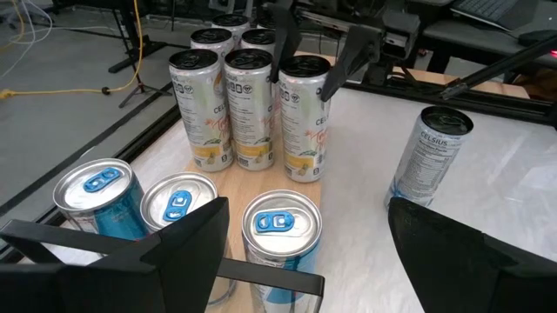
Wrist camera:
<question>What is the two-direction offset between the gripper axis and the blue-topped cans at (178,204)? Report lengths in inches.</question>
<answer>left 3.1 and down 1.5</answer>
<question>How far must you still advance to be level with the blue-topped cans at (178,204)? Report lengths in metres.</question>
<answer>0.069</answer>
